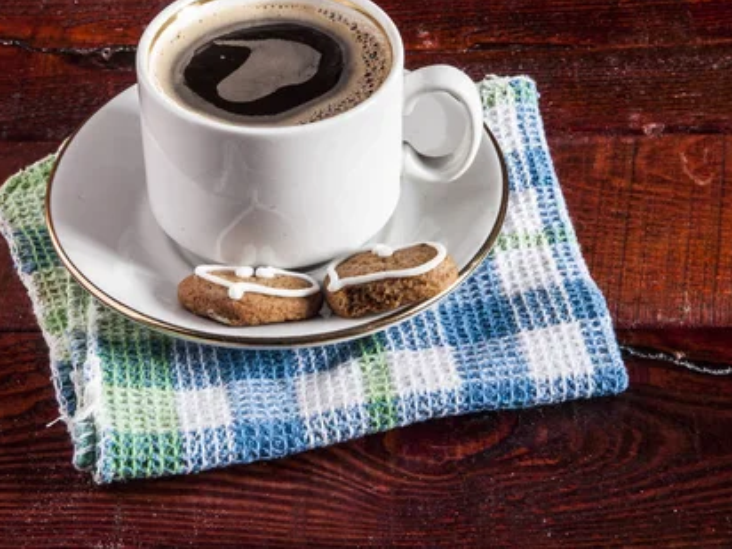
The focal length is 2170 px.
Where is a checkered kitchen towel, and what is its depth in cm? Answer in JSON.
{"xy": [340, 382], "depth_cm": 65.7}
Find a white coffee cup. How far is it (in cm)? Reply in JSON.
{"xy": [294, 160], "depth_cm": 64.3}
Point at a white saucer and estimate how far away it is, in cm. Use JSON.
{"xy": [157, 265], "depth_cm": 68.0}
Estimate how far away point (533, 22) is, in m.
0.842
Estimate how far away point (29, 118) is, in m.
0.797
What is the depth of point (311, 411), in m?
0.650
